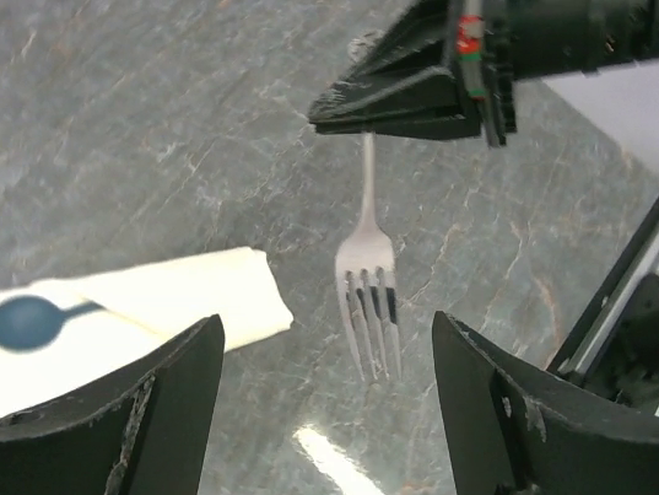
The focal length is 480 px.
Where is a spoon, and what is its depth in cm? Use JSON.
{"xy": [25, 323], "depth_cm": 33.2}
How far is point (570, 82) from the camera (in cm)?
65.2
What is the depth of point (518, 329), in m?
0.47
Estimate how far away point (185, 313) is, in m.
0.36
